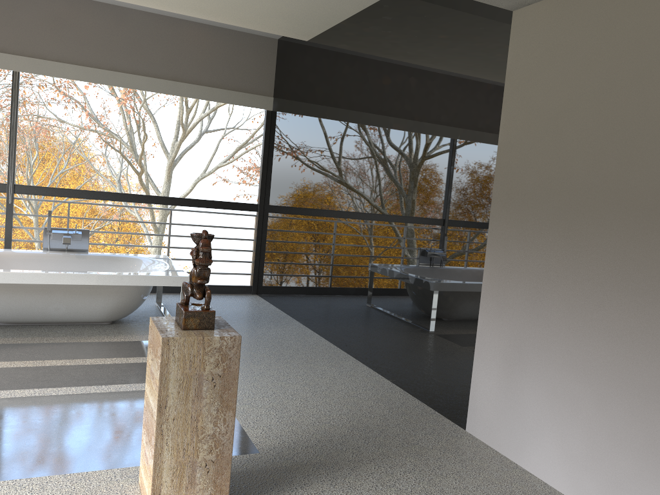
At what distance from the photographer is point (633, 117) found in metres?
2.36

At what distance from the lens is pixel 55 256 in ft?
17.1

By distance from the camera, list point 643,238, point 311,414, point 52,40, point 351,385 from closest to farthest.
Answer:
point 643,238
point 311,414
point 351,385
point 52,40

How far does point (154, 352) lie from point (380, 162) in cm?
258

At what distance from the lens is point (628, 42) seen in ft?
7.88

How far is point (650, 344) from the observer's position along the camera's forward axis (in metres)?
2.24

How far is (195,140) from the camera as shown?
2021 centimetres

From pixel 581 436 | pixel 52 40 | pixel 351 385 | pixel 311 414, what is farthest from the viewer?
pixel 52 40

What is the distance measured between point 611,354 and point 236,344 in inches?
61.3

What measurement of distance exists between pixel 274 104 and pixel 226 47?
80 cm

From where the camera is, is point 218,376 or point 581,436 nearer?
point 218,376

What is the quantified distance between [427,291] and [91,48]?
4396mm

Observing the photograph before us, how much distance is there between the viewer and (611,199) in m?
2.43

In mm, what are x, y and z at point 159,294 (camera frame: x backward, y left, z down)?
(-5806, 1732, 533)

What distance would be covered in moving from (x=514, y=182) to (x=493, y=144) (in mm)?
284

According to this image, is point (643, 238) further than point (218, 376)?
Yes

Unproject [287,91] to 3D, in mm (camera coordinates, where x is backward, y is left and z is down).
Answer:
(-6213, 459, -1637)

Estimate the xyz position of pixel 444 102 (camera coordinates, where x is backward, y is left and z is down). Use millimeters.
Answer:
(-3573, -715, -869)

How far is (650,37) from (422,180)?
1.65m

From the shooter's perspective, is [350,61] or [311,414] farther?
[350,61]

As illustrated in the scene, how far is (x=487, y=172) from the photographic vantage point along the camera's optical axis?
3170 mm

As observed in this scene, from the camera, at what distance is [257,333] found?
16.4 ft

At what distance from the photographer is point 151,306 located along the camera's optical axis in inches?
224
